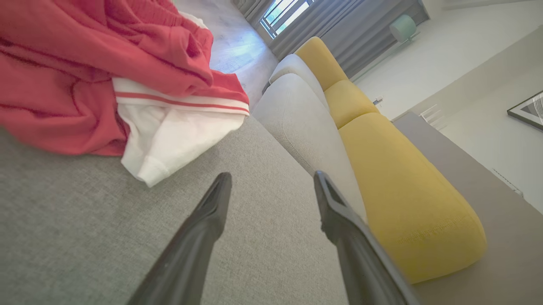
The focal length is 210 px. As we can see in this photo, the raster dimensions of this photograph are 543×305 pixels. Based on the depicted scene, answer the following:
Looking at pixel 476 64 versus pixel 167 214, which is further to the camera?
pixel 476 64

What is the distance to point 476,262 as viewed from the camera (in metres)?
0.781

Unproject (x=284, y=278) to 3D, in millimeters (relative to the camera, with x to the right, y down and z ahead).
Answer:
(13, 125, 220)

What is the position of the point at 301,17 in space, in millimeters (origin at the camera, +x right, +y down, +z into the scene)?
(452, -2191, 3095)

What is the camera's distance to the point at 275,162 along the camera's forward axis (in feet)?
1.161

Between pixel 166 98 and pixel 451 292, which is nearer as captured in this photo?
pixel 166 98

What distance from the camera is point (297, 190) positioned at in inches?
14.05

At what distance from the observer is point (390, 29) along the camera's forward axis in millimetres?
3065

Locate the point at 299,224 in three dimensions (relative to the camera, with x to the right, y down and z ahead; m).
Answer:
(0.040, 0.090, 0.296)

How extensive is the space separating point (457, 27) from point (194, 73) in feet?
10.611

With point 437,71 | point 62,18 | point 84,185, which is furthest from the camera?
point 437,71

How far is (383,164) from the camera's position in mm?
1066

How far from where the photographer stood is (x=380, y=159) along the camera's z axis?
44.03 inches

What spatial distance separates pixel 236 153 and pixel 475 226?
0.895 m

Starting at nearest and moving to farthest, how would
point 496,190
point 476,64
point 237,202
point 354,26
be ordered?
point 237,202
point 496,190
point 476,64
point 354,26

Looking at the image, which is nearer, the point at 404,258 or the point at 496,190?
the point at 404,258

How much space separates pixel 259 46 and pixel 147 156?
3096 mm

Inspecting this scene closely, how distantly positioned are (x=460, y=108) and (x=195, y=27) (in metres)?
2.260

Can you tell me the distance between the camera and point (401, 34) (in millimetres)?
2636

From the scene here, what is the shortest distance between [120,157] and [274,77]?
5.702ft

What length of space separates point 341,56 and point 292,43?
32.54 inches

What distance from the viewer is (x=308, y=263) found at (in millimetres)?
264

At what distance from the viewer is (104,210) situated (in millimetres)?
133
